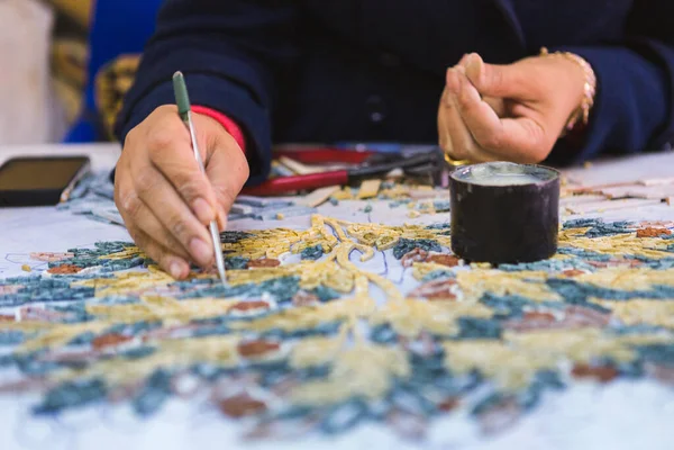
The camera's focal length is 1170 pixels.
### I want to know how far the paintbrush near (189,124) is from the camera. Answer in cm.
Approx. 75.5cm.

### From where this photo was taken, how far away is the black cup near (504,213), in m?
Approx. 0.706m.

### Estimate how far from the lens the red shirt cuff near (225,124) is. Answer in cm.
Approx. 89.1cm.

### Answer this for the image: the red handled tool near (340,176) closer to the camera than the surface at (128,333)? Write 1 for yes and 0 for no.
0

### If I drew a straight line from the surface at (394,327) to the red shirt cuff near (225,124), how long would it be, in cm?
Approx. 30.9cm.

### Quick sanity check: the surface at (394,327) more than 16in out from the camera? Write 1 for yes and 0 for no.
1

